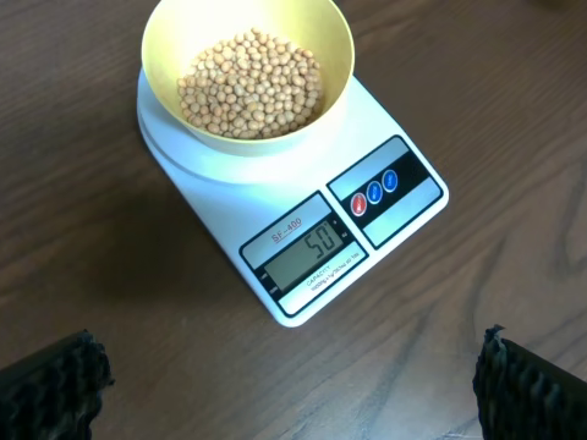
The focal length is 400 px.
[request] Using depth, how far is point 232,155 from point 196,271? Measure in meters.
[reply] About 0.081 m
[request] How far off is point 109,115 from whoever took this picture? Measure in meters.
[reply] About 0.295 m
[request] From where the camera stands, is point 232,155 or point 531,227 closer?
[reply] Point 232,155
